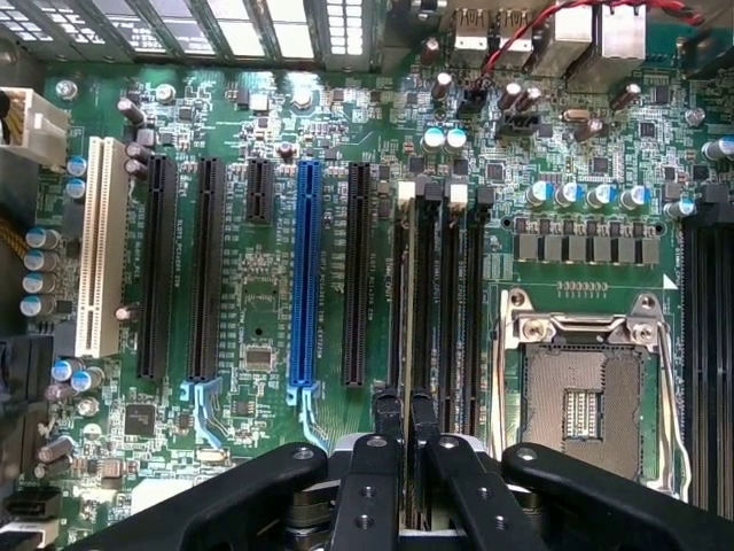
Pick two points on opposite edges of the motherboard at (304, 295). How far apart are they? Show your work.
Actual size ≈ 27.1 cm
Opposite edges: (23, 305), (682, 283)
Apparent size = sqrt((682 - 23)^2 + (305 - 283)^2) = 659 px
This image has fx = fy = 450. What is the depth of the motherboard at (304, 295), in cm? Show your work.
Depth = focal length * actual size / apparent size = 450 * 27.1 / 659 = 18.5 cm
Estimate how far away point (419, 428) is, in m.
0.128
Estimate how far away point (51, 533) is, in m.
0.177
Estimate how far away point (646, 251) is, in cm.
18.5
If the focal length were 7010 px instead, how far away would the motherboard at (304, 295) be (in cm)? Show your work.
Depth = focal length * actual size / apparent size = 7010 * 27.1 / 659 = 288.3 cm
